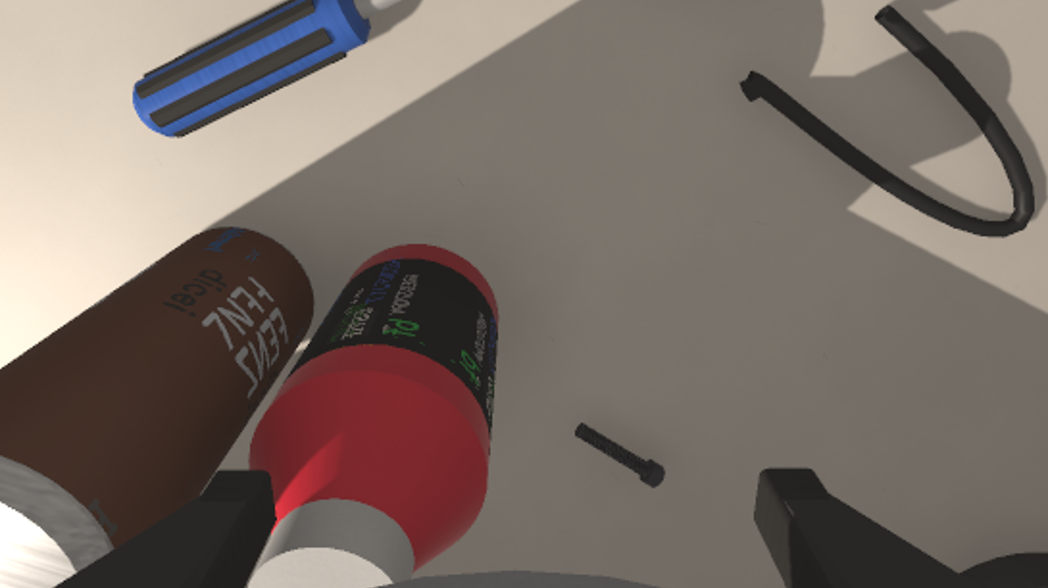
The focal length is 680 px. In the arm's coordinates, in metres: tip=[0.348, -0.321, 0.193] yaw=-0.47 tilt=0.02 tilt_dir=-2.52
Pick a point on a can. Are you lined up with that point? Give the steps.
Can: at (99, 423)
Spot straight below the gripper: (517, 252)
Error right in the image: about -0.083 m
Error up in the image: about 0.004 m
Image right, in the arm's axes = (cos(yaw), sin(yaw)) = (cos(-0.47), sin(-0.47)) = (0.892, -0.453)
Image up, in the arm's axes = (-sin(yaw), cos(yaw)) = (0.453, 0.892)
Move = error right * image right + error up * image up = -0.083 * (0.892, -0.453) + 0.004 * (0.453, 0.892) = (-0.072, 0.041) m
Goal = tip + move = (0.348, -0.321) + (-0.072, 0.041) = (0.276, -0.280) m
Distance to move = sqrt((-0.072)^2 + 0.041^2) = 0.083 m
Lined up (within 0.02 m)? 0.083 >= 0.02, so no
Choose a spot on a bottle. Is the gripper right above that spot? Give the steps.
Bottle: at (381, 429)
Spot straight below the gripper: (517, 252)
Error right in the image: about -0.030 m
Error up in the image: about -0.005 m
Image right, in the arm's axes = (cos(yaw), sin(yaw)) = (cos(-0.47), sin(-0.47)) = (0.892, -0.453)
Image up, in the arm's axes = (-sin(yaw), cos(yaw)) = (0.453, 0.892)
Move = error right * image right + error up * image up = -0.030 * (0.892, -0.453) + (-0.005) * (0.453, 0.892) = (-0.029, 0.009) m
Goal = tip + move = (0.348, -0.321) + (-0.029, 0.009) = (0.319, -0.312) m
Distance to move = sqrt((-0.029)^2 + 0.009^2) = 0.030 m
Lined up (within 0.02 m)? 0.030 >= 0.02, so no
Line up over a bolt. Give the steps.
Bolt: at (623, 456)
Spot straight below the gripper: (517, 252)
Error right in the image: about 0.041 m
Error up in the image: about -0.081 m
Image right, in the arm's axes = (cos(yaw), sin(yaw)) = (cos(-0.47), sin(-0.47)) = (0.892, -0.453)
Image up, in the arm's axes = (-sin(yaw), cos(yaw)) = (0.453, 0.892)
Move = error right * image right + error up * image up = 0.041 * (0.892, -0.453) + (-0.081) * (0.453, 0.892) = (0.000, -0.091) m
Goal = tip + move = (0.348, -0.321) + (0.000, -0.091) = (0.348, -0.412) m
Distance to move = sqrt(0.000^2 + (-0.091)^2) = 0.091 m
Lined up before the move (within 0.02 m)? 0.091 >= 0.02, so no
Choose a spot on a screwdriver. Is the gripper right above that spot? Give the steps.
Screwdriver: at (277, 47)
Spot straight below the gripper: (517, 252)
Error right in the image: about -0.071 m
Error up in the image: about 0.071 m
Image right, in the arm's axes = (cos(yaw), sin(yaw)) = (cos(-0.47), sin(-0.47)) = (0.892, -0.453)
Image up, in the arm's axes = (-sin(yaw), cos(yaw)) = (0.453, 0.892)
Move = error right * image right + error up * image up = -0.071 * (0.892, -0.453) + 0.071 * (0.453, 0.892) = (-0.031, 0.095) m
Goal = tip + move = (0.348, -0.321) + (-0.031, 0.095) = (0.317, -0.226) m
Distance to move = sqrt((-0.031)^2 + 0.095^2) = 0.100 m
Lined up (within 0.02 m)? 0.100 >= 0.02, so no
